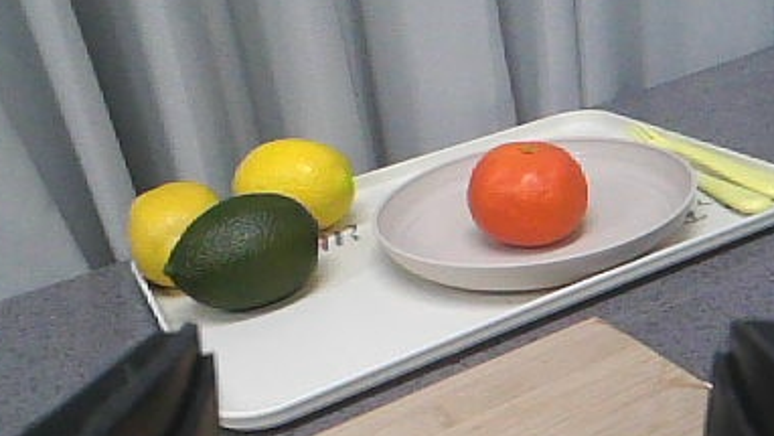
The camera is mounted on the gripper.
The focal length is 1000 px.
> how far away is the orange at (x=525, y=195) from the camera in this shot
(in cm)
About 56.1 cm
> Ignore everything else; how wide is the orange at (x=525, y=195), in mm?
About 69 mm
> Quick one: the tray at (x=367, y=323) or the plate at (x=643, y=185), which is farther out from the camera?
The plate
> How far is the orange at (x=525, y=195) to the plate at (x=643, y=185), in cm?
About 11.2 cm
